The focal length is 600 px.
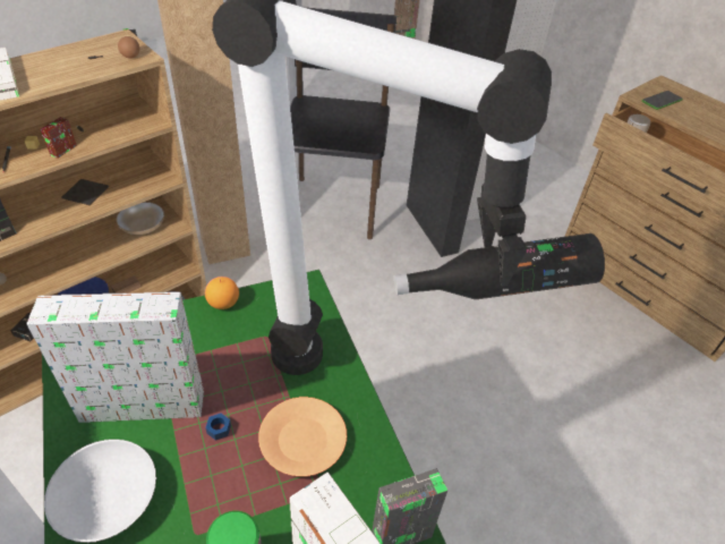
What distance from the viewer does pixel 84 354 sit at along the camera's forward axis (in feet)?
3.058

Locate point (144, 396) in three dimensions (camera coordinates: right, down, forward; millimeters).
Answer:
(-376, 214, 1026)

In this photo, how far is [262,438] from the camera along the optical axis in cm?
104.6

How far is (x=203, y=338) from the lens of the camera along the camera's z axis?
1.216 m

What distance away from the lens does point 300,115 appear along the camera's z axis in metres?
2.581

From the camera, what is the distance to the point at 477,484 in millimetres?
1931

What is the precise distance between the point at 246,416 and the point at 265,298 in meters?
0.292

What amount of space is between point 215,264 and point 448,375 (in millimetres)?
1086

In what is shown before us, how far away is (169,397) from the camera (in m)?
1.035

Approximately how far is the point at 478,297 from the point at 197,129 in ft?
5.025

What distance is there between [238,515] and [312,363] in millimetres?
350

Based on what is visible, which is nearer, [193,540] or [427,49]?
[427,49]

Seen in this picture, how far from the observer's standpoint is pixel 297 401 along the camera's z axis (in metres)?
1.102

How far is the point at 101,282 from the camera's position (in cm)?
210.7

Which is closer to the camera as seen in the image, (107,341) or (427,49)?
(427,49)

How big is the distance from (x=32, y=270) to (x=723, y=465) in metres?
2.357

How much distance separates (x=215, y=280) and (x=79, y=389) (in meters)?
0.350

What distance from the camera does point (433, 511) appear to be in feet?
2.889

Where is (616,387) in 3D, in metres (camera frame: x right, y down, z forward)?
(0.935, 0.423, 2.230)

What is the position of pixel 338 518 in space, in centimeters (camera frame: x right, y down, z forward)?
(-2.8, 27.9, 67.9)
